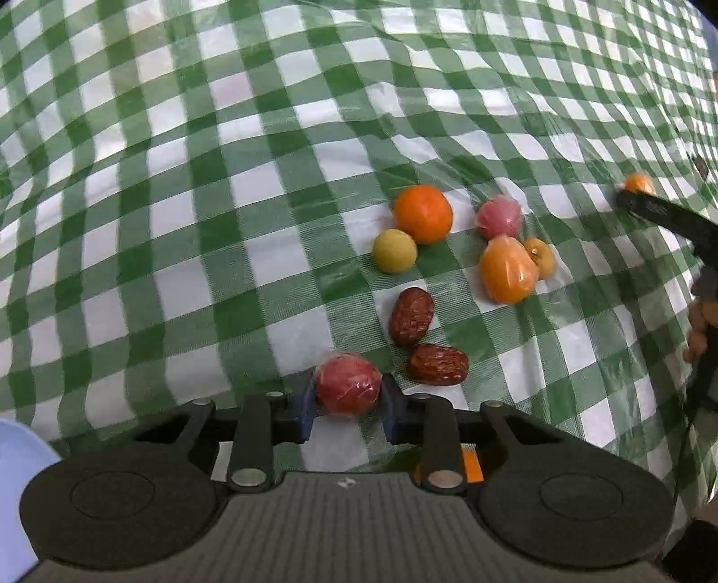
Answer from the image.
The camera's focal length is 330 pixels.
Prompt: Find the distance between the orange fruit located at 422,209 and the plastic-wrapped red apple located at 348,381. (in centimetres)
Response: 10.4 cm

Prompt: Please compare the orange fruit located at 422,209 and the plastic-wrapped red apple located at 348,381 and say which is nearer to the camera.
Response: the plastic-wrapped red apple

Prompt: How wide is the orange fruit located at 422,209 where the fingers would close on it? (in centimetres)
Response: 3.5 cm

